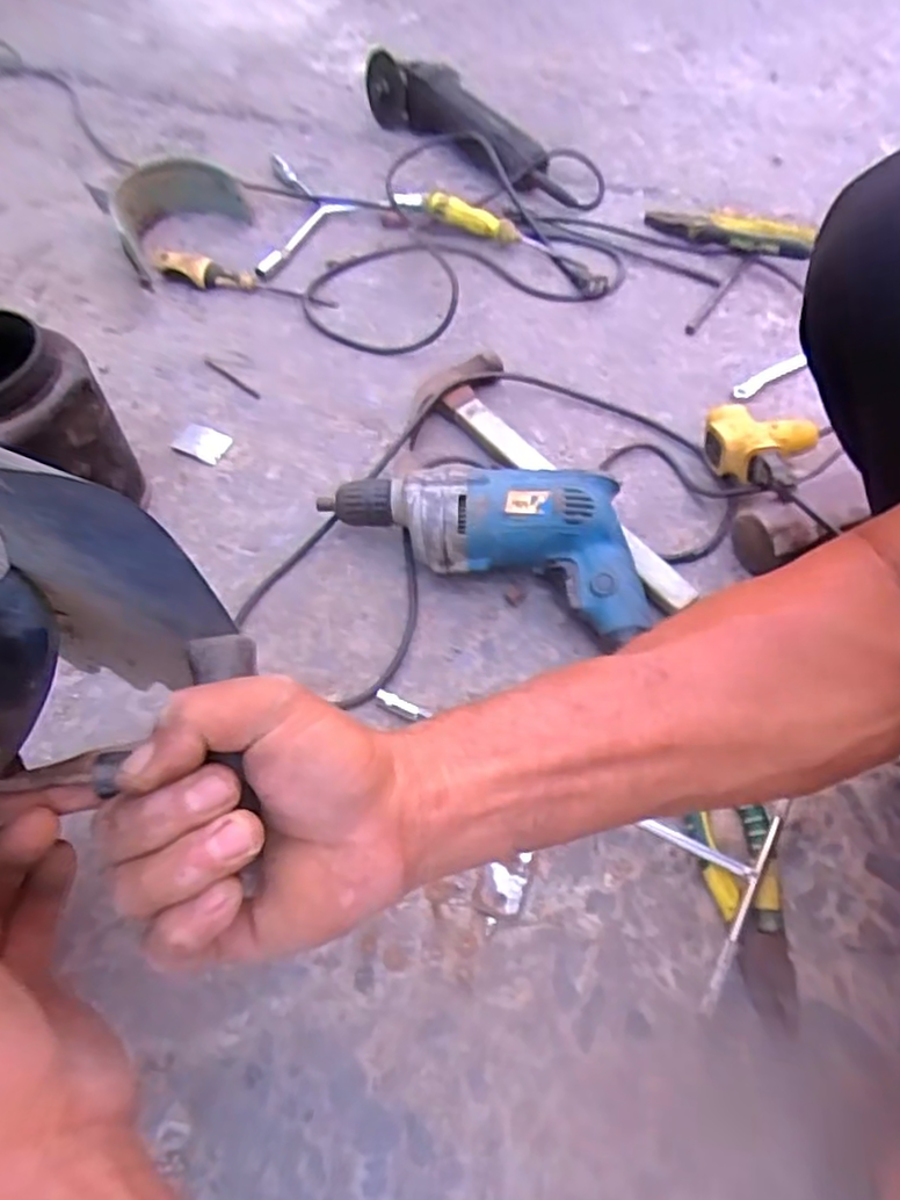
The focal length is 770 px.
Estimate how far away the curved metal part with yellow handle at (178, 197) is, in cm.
86.6
